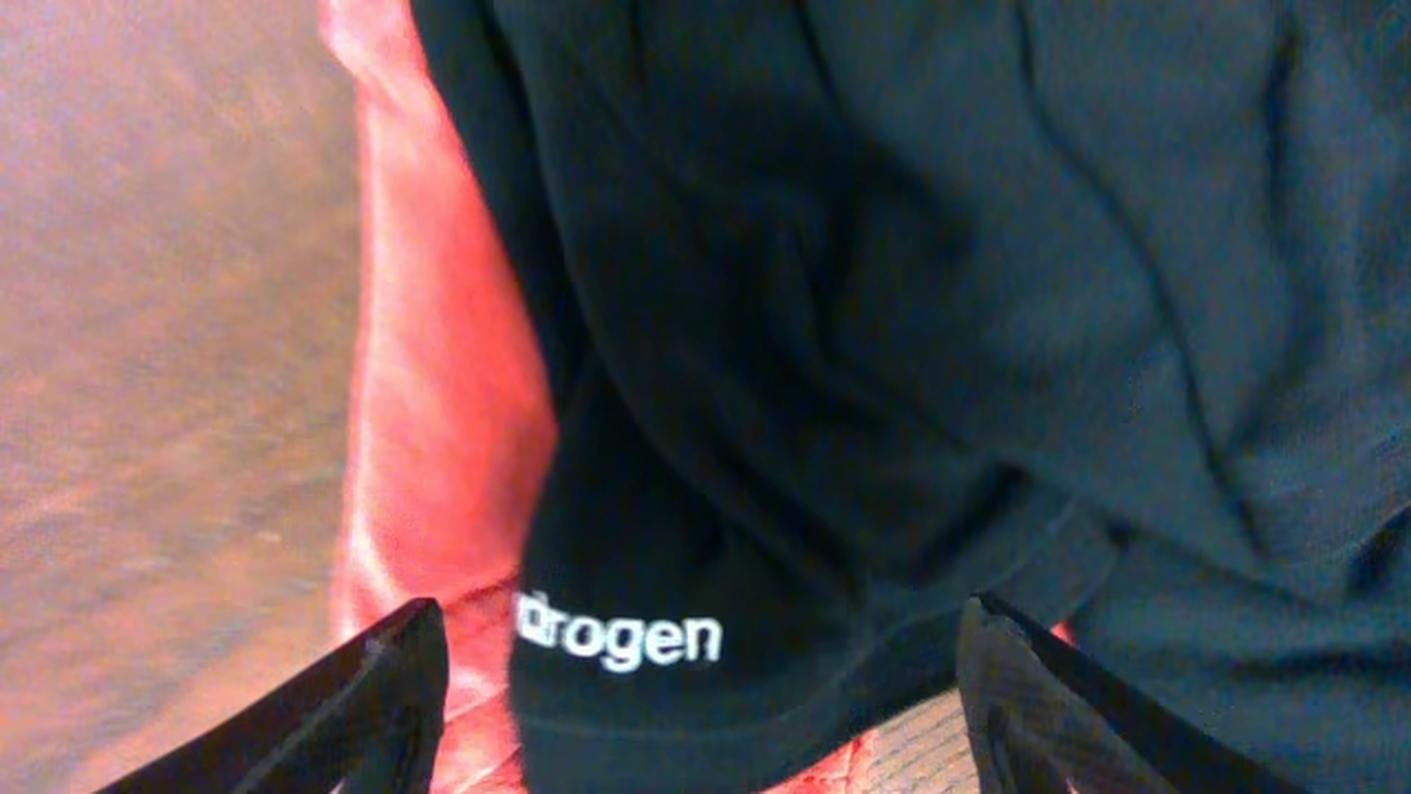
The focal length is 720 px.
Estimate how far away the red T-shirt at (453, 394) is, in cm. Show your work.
Physical size ~ 3.8 cm
Edges: (351, 397), (545, 393)
Size in the image = sqrt((545 - 351)**2 + (397 - 393)**2) = 194 px
Depth = focal length * physical size / size in the image = 720 * 3.8 / 194 = 14.1 cm
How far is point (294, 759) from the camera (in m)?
0.061
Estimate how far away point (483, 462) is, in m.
0.138
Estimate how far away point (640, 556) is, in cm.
12.6
